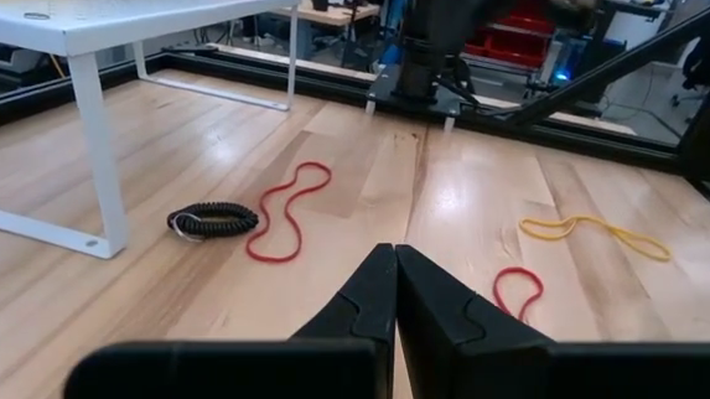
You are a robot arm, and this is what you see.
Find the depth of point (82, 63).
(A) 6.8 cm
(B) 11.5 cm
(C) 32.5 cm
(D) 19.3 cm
(D)
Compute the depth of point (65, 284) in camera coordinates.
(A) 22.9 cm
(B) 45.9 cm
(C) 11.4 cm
(A)
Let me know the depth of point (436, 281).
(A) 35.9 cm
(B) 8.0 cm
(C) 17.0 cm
(B)
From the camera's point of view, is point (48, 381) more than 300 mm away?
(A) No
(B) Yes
(A)
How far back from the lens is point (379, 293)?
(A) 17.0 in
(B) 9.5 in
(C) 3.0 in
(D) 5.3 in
(C)
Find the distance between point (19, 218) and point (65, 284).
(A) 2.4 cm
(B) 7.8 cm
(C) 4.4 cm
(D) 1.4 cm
(B)
